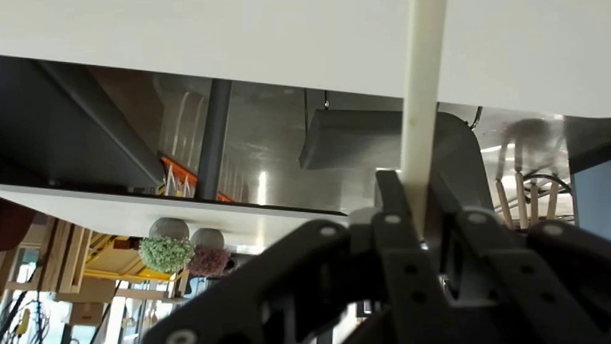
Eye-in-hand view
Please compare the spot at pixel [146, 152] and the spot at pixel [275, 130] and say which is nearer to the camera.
The spot at pixel [146, 152]
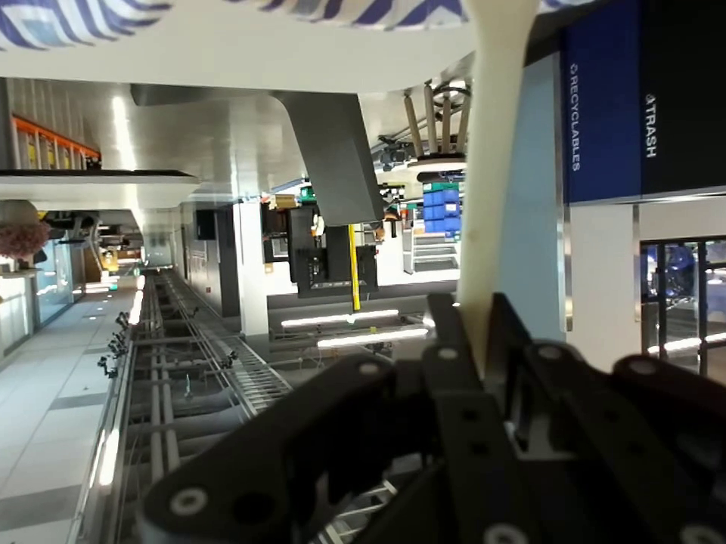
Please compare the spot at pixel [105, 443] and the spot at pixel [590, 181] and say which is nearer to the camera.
The spot at pixel [590, 181]
